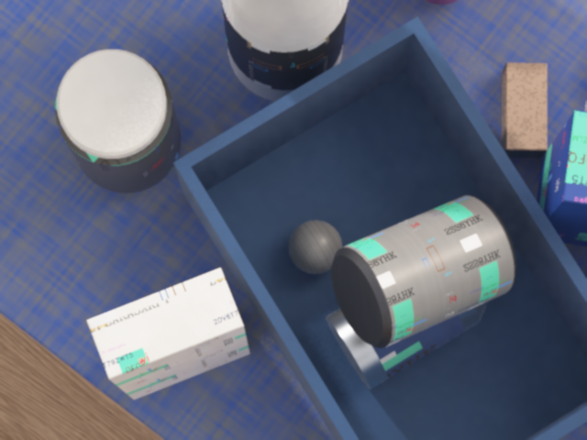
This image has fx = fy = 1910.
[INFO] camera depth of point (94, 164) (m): 1.34
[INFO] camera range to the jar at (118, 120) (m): 1.31
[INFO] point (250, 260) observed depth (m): 1.43
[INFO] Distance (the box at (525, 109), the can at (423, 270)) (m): 0.20
